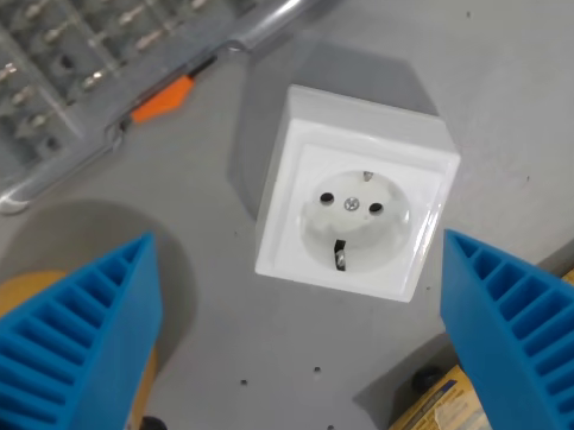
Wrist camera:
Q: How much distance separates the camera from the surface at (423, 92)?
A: 11.3 inches
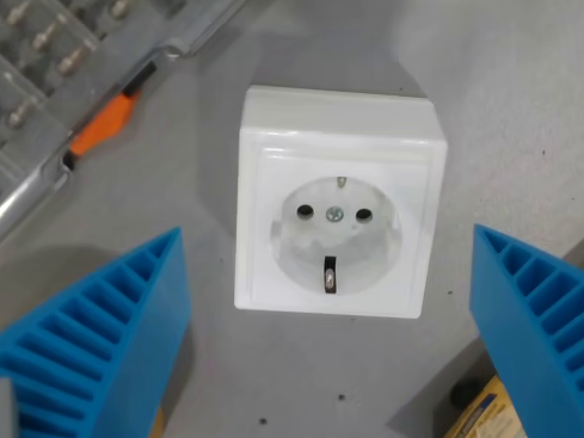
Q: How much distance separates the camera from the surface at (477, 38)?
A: 9.5 inches
